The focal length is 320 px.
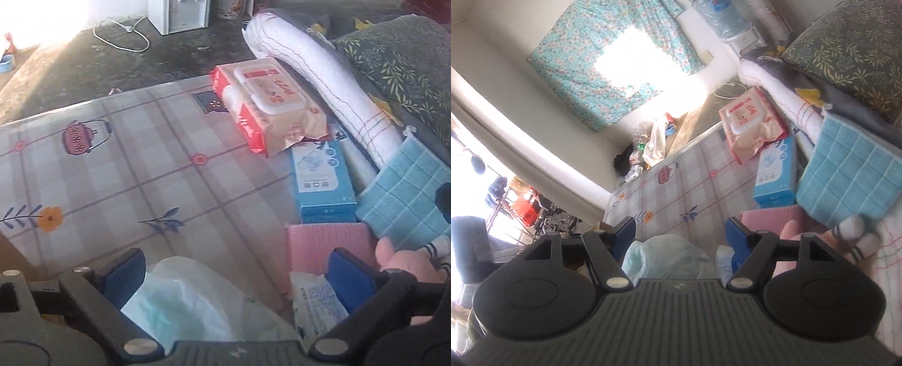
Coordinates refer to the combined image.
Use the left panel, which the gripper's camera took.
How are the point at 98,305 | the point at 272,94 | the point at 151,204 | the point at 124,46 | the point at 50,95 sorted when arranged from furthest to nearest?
the point at 124,46, the point at 50,95, the point at 272,94, the point at 151,204, the point at 98,305

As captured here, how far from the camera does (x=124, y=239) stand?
0.353 metres

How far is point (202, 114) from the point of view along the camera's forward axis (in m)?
0.482

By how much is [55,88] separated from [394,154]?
1330 mm

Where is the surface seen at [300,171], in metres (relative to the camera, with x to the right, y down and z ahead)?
(0.095, -0.015, 0.401)

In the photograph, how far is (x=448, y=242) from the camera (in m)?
0.298

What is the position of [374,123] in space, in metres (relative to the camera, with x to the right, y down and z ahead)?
(0.197, -0.078, 0.391)

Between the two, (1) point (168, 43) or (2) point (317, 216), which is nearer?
(2) point (317, 216)

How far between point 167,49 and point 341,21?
1032mm

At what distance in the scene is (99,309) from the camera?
2.74 inches

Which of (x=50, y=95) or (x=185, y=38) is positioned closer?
(x=50, y=95)

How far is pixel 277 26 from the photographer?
495mm

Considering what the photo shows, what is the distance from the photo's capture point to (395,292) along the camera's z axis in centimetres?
7.5

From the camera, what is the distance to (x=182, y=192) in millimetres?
399

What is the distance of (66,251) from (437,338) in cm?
36.6

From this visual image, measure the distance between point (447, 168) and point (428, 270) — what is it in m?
0.150

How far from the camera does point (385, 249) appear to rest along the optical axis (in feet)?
0.989
